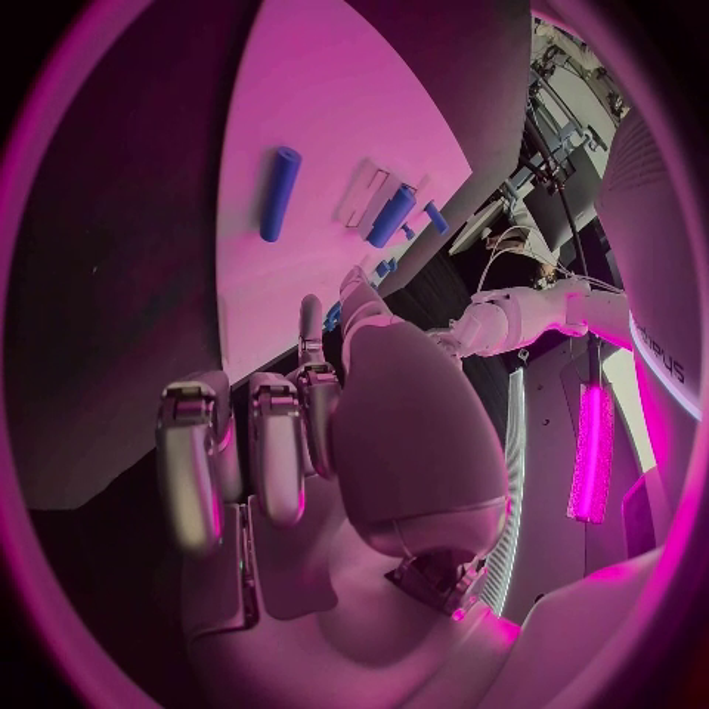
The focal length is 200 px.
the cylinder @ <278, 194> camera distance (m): 0.092
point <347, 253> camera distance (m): 0.237
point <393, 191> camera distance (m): 0.154
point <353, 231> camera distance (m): 0.204
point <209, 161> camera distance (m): 0.065
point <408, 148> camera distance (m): 0.138
